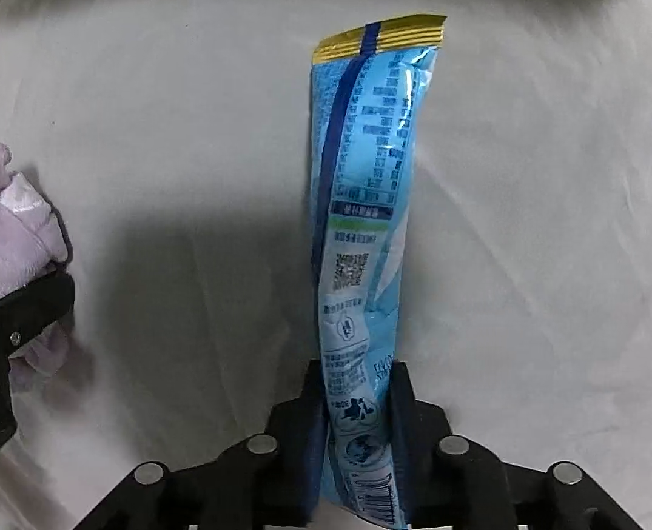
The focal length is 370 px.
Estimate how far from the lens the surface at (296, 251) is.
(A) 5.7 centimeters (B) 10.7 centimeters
(B)
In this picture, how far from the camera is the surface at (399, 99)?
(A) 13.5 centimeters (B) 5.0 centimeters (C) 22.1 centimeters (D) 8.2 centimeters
(D)
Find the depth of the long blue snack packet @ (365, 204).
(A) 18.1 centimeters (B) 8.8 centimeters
(B)
